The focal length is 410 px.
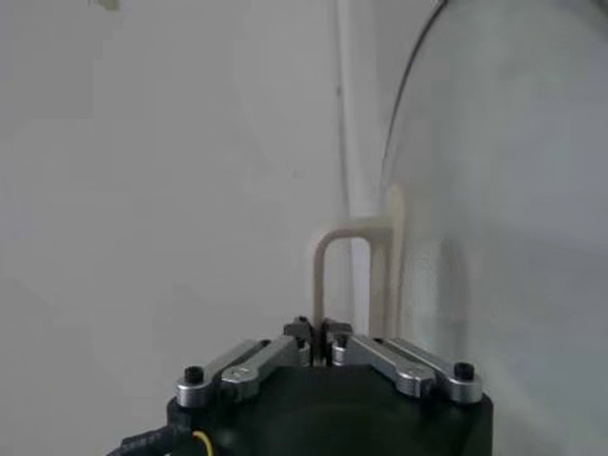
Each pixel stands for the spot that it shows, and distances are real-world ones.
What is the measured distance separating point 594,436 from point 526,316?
47mm

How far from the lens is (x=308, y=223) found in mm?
586

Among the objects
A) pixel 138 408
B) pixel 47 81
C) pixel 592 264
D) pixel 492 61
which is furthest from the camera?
pixel 138 408

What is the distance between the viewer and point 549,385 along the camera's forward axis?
157mm

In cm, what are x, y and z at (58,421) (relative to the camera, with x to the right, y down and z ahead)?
(-38.5, 30.4, 62.1)

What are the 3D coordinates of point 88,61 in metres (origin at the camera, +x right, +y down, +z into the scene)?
(-0.284, -0.219, 0.527)

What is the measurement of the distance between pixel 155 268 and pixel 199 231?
0.087m

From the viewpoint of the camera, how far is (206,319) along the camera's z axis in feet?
1.985

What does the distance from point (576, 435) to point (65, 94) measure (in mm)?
621

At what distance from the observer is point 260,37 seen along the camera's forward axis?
1.758 ft

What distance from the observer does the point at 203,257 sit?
58.7 cm

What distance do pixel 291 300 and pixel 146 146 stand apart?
0.982 feet

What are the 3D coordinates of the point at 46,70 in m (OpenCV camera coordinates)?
(-0.339, -0.208, 0.525)

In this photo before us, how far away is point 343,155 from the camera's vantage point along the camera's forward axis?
1.854 feet

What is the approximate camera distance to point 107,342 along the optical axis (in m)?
0.602

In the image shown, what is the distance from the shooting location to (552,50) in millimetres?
139

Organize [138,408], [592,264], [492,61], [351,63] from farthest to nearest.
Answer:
[138,408] > [351,63] > [492,61] > [592,264]

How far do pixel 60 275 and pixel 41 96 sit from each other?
0.249 m

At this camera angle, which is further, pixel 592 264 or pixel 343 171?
pixel 343 171

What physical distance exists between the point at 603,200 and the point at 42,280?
0.659 m

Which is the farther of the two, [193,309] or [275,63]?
[193,309]

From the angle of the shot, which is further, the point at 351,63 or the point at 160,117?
the point at 160,117

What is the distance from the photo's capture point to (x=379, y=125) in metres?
0.373
